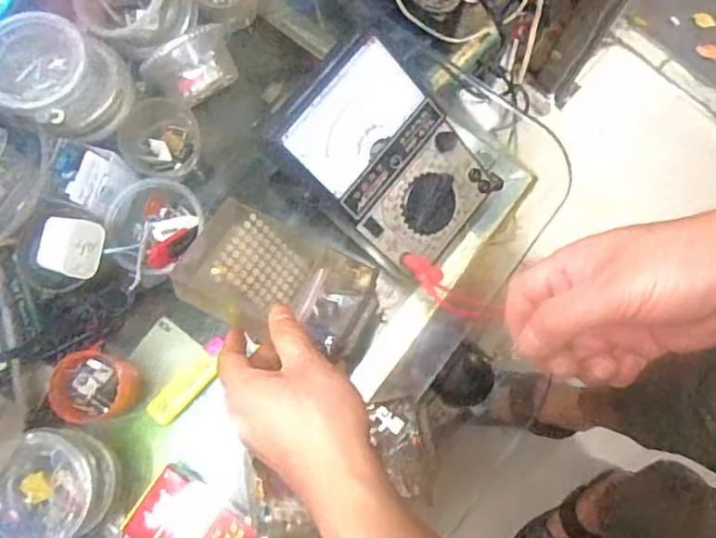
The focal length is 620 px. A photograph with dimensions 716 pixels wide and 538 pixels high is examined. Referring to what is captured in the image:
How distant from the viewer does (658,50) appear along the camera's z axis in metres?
1.546

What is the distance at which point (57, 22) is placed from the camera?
453mm

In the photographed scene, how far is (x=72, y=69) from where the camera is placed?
456 mm

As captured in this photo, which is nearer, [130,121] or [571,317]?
[571,317]

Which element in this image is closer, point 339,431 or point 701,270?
point 701,270

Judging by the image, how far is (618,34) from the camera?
1.542 metres

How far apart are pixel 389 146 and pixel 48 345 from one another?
0.310m

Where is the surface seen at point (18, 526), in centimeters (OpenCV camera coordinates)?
(-23.3, 17.6, 42.2)

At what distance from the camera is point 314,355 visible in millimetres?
391

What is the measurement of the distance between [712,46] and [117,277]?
1776 millimetres

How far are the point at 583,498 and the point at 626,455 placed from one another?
15.2cm

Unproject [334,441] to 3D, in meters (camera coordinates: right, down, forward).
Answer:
(-0.013, 0.095, 0.340)

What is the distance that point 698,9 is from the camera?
1.710m

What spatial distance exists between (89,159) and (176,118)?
80 millimetres

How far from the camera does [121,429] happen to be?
0.557 metres

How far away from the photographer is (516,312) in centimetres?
36.0

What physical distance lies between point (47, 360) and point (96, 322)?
0.154 feet

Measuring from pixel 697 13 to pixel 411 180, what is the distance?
1666 mm

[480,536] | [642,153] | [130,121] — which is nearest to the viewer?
[130,121]

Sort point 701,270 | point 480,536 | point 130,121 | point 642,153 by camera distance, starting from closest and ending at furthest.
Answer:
point 701,270 → point 130,121 → point 480,536 → point 642,153

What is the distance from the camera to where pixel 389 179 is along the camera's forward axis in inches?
17.73

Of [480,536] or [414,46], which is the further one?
[480,536]

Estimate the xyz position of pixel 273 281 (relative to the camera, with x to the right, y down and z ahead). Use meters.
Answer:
(-0.065, 0.010, 0.474)
